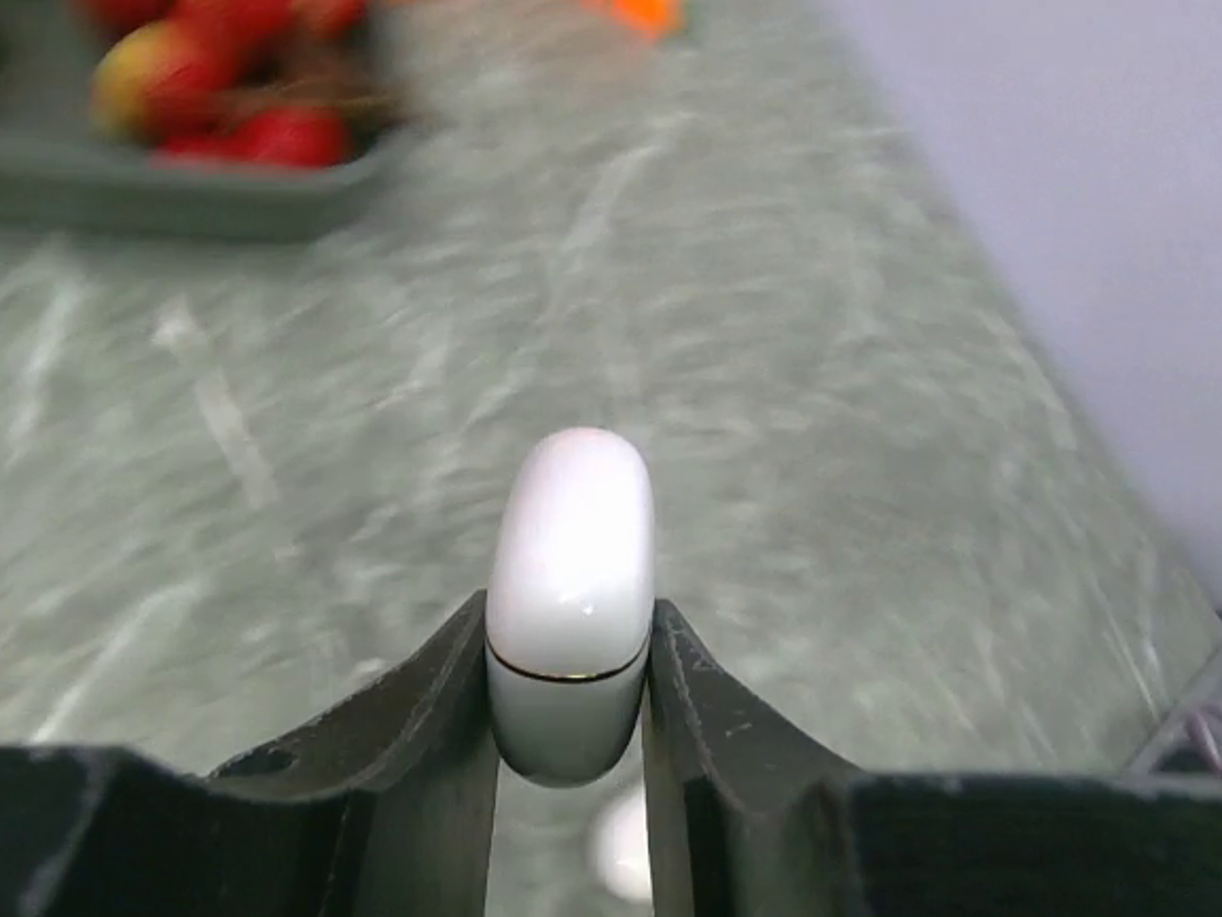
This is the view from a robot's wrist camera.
How wide is the white case, so I know how far to open the claw? No need to be exact.
Answer: 22 millimeters
At what distance from the camera does the white case appear?
Options: 188 millimeters | 110 millimeters | 65 millimeters | 320 millimeters
Answer: 110 millimeters
What is the longest measurement of the white case?
Options: 236 millimeters | 114 millimeters | 27 millimeters | 55 millimeters
Answer: 55 millimeters
